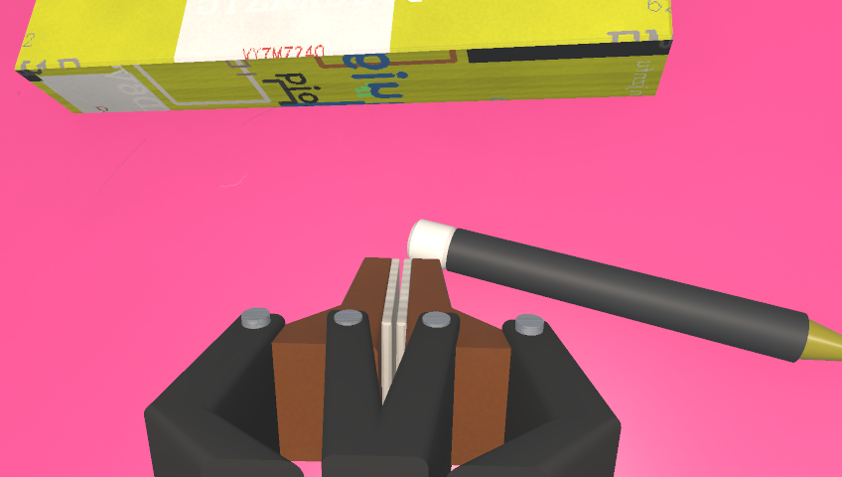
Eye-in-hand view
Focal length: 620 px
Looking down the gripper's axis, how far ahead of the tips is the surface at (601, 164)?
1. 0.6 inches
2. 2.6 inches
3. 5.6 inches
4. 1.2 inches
4
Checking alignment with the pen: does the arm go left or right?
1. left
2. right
2
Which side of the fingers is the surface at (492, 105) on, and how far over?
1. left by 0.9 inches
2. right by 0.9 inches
2
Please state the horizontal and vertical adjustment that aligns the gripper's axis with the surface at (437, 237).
Right by 0.3 inches / up by 0.4 inches
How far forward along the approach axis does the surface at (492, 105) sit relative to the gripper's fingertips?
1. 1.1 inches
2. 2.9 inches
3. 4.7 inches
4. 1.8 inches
4
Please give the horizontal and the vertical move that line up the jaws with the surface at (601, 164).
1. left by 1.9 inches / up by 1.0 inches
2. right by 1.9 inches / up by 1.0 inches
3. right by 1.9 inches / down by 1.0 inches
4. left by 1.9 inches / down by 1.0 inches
2
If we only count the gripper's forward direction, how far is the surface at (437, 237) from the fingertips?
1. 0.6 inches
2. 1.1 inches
1
